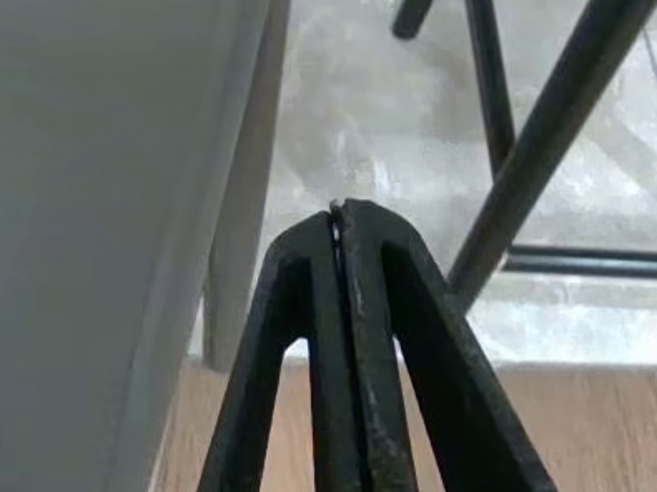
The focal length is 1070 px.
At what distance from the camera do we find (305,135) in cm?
103.1

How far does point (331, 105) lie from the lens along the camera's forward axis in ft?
3.47

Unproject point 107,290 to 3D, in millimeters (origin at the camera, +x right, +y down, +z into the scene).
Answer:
(-54, 11, 257)

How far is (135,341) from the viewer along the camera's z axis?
0.827ft

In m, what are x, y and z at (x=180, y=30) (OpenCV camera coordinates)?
(-0.042, -0.060, 0.301)

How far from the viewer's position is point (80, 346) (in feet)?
0.81

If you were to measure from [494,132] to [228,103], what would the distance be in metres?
0.56

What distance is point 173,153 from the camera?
0.921 feet

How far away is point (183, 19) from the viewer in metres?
0.30

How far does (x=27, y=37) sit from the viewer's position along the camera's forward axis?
0.957 feet

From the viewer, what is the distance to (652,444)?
89.9 cm

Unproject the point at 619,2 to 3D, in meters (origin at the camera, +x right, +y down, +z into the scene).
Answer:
(0.170, -0.143, 0.651)

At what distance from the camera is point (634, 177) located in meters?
1.06
